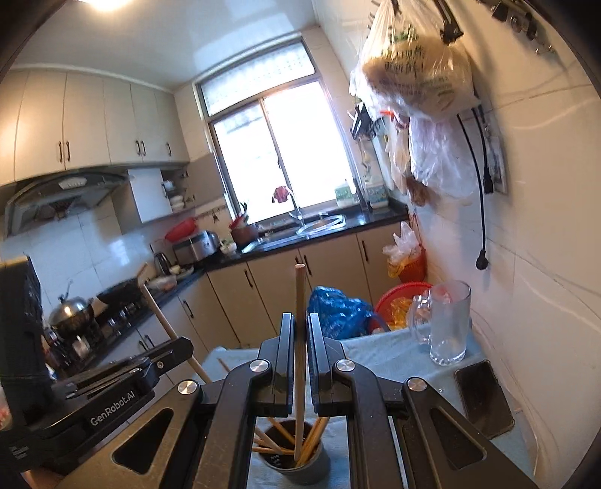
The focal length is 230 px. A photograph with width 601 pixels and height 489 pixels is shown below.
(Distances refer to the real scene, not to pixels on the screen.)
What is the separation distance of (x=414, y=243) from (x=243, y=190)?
1.59m

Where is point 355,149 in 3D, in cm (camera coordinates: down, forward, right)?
(-87.4, 163.4, 46.7)

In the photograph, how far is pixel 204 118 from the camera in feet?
5.92

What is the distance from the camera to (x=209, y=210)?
6.703ft

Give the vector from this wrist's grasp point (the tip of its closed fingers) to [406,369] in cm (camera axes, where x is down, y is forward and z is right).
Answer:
(18.0, 25.4, 21.8)

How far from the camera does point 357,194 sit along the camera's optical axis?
5.759 feet

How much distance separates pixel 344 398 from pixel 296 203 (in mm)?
1884

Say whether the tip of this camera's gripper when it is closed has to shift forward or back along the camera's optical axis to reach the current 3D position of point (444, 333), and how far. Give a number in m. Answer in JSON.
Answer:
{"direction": "forward", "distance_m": 0.212}

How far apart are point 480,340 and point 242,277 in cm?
143.4

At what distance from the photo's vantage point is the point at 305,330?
0.378ft

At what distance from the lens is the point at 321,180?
1.88 m

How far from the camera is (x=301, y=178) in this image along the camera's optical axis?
1.91 m

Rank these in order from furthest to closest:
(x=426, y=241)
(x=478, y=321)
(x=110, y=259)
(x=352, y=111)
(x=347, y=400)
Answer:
1. (x=110, y=259)
2. (x=352, y=111)
3. (x=426, y=241)
4. (x=478, y=321)
5. (x=347, y=400)

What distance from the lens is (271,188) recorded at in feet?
6.54

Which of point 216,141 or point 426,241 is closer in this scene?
point 426,241

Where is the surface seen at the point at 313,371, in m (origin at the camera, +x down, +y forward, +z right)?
(0.042, 0.080, 0.006)

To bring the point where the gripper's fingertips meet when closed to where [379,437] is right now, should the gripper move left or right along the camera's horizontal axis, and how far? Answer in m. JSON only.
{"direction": "right", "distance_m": 0.022}

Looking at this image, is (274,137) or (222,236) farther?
(222,236)

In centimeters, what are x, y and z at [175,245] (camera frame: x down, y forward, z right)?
(-10.8, 159.8, -93.0)

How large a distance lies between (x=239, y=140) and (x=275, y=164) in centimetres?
44.7

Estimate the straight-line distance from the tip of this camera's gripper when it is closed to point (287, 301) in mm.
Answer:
1471

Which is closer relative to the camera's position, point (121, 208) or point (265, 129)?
point (121, 208)

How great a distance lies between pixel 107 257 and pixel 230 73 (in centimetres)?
202.5

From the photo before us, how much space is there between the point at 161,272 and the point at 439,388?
1.95m

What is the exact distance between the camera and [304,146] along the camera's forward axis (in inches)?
71.56

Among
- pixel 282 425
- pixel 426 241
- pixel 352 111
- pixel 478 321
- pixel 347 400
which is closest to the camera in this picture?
pixel 347 400

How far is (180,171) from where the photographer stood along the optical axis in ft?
6.36
